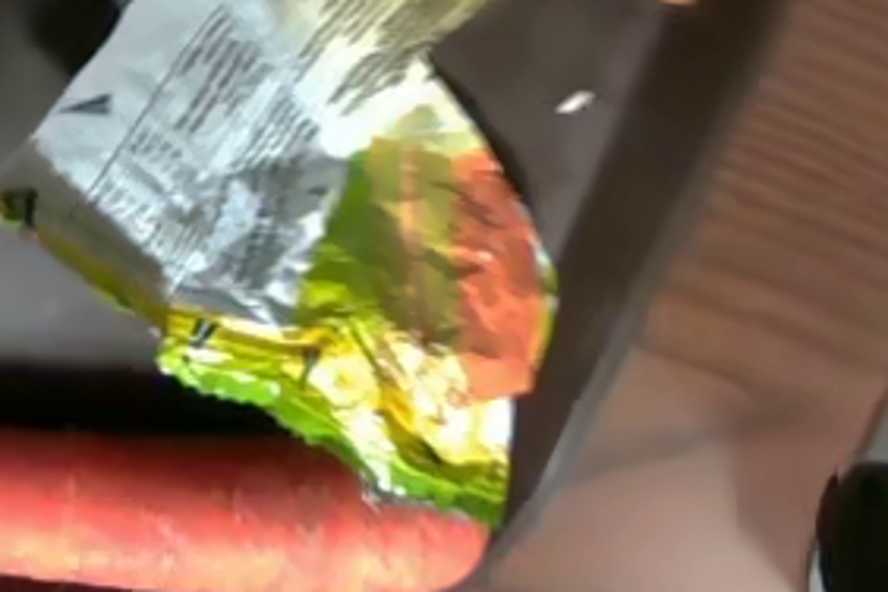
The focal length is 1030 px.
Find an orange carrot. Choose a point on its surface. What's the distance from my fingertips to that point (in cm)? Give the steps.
Where the fingertips would meet: pixel (332, 525), depth ≈ 9.5 cm
Orange carrot: pixel (231, 521), depth ≈ 16.1 cm
Forward = object depth − fingertip depth = 16.1 − 9.5 = 6.6 cm
Right of the fingertips ≈ -1.7 cm
Down from the fingertips ≈ 2.3 cm
Distance = √(forward² + right² + down²) = √(6.6² + (-1.7)² + 2.3²) = 7.2 cm
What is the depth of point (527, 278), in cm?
17.4
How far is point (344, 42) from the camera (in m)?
0.16
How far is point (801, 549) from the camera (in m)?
0.26
